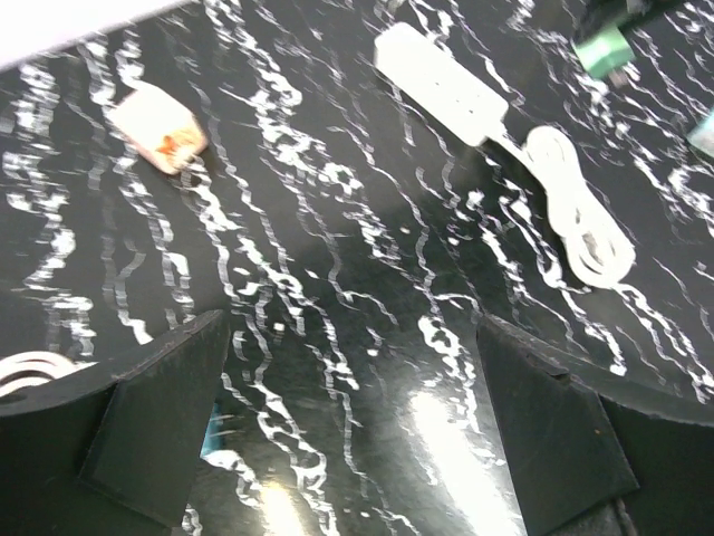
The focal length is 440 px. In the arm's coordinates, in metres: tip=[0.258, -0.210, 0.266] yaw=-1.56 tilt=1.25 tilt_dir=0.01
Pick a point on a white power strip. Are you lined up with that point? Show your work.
White power strip: pixel (460, 101)
Spot straight below the gripper: (359, 400)
Error right in the picture: about 0.104 m
Error up in the picture: about 0.298 m
Picture right, in the arm's axes = (cos(yaw), sin(yaw)) = (cos(-1.56), sin(-1.56)) = (0.011, -1.000)
Picture up, in the arm's axes = (-sin(yaw), cos(yaw)) = (1.000, 0.011)
Move = error right * picture right + error up * picture up = 0.104 * (0.011, -1.000) + 0.298 * (1.000, 0.011) = (0.299, -0.101) m
New position = tip + move = (0.258, -0.210) + (0.299, -0.101) = (0.557, -0.311) m
Distance to move = sqrt(0.299^2 + (-0.101)^2) = 0.316 m
Lined up (within 0.02 m)? 0.316 >= 0.02, so no
